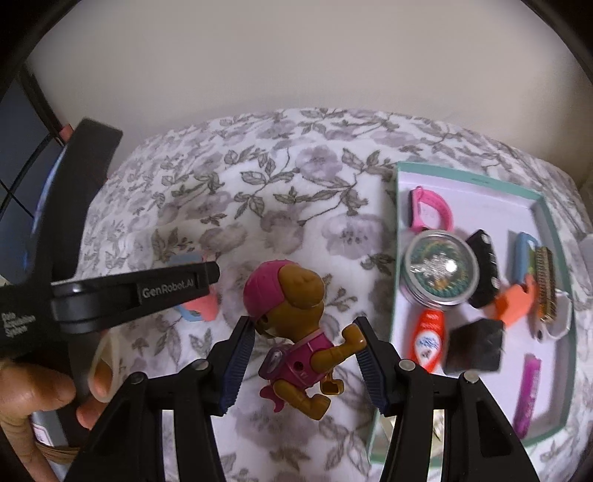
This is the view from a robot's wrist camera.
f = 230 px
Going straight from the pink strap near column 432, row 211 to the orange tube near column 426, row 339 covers 15cm.
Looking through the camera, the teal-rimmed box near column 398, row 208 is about 21cm away.
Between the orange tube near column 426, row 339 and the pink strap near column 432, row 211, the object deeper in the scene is the pink strap.
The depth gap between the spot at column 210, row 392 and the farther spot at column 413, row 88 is 23cm.
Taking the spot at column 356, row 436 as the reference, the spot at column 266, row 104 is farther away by 29cm.
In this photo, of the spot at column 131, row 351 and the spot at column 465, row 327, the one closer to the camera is the spot at column 465, row 327.
